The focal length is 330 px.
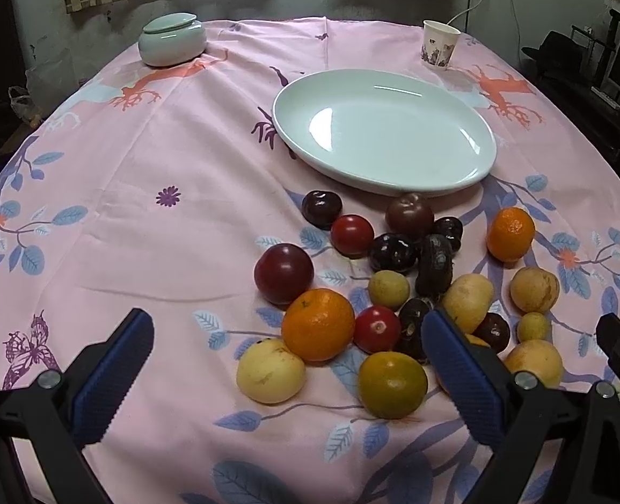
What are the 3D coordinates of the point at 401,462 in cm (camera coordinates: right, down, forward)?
(5.0, 11.2, 14.4)

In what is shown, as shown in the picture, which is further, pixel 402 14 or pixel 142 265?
pixel 402 14

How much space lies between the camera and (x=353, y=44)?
55.8 cm

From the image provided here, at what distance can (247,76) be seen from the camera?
17.94 inches

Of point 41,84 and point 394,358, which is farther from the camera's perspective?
point 41,84

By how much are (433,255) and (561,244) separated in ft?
0.584

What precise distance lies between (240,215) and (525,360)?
248 mm

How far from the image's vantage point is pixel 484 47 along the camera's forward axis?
61.1 centimetres

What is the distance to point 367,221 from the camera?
250 mm

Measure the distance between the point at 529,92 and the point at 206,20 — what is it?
114.4 centimetres

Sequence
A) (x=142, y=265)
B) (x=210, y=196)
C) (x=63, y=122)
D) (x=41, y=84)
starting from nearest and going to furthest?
(x=142, y=265), (x=210, y=196), (x=63, y=122), (x=41, y=84)

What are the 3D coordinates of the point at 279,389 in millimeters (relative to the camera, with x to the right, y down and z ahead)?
(-15, 75, 168)

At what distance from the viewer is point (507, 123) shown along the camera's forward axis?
39.1 cm

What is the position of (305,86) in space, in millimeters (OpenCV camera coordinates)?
(-4, -207, 378)

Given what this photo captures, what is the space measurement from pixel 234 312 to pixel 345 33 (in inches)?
25.82

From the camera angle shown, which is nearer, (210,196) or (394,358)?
(394,358)

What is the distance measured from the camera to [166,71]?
19.36 inches

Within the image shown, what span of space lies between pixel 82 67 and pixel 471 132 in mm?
1557

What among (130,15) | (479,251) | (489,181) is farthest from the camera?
(130,15)

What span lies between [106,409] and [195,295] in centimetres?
16.0

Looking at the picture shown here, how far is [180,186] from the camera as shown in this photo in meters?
0.300

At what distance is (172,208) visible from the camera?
28.2cm

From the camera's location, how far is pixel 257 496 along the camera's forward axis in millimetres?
136
